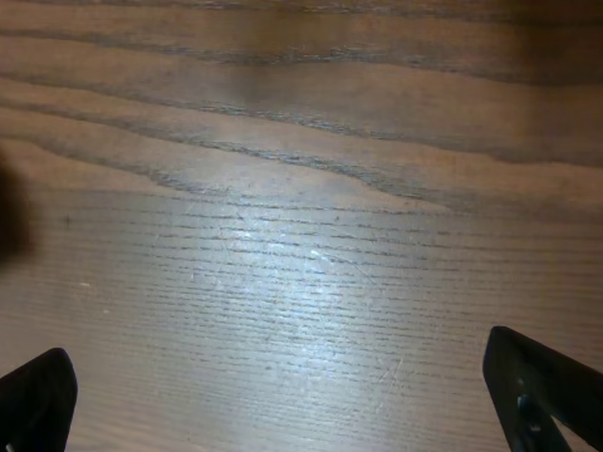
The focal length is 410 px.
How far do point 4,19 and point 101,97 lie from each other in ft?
0.14

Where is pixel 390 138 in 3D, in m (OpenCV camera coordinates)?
(0.030, -0.030, 0.145)

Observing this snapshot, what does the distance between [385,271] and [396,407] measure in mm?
77

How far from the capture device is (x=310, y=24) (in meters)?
0.13

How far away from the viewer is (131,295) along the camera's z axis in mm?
191

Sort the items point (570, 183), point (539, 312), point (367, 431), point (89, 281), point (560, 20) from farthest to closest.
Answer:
point (367, 431)
point (89, 281)
point (539, 312)
point (570, 183)
point (560, 20)

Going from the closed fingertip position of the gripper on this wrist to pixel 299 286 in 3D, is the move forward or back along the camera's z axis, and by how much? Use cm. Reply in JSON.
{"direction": "forward", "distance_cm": 8.2}

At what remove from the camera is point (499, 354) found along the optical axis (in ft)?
0.28

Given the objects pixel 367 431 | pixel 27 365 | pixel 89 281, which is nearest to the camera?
pixel 27 365

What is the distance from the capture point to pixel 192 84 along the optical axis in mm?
143

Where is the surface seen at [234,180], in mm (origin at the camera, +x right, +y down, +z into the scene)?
(-27, -18, 158)

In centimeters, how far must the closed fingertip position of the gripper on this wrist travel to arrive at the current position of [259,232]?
8.0

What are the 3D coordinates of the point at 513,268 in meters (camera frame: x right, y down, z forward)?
(0.080, 0.016, 0.162)

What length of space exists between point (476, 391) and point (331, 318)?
7.5 centimetres

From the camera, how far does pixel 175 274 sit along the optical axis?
18.2 centimetres

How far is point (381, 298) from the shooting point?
0.573 ft

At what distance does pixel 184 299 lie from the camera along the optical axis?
0.616 feet

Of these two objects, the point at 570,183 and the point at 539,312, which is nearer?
the point at 570,183

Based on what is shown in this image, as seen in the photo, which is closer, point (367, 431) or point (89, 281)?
point (89, 281)

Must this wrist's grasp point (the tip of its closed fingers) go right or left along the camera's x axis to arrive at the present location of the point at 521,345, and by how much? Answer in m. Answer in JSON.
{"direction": "right", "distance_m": 0.052}

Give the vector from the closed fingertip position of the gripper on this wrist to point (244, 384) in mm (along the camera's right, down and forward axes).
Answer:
(-21, 47, 113)

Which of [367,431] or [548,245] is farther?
[367,431]

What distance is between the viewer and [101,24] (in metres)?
0.14

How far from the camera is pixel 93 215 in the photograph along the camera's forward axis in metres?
0.17

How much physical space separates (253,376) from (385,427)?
7.1cm

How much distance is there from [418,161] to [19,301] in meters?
0.21

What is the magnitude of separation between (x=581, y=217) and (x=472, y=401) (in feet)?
0.31
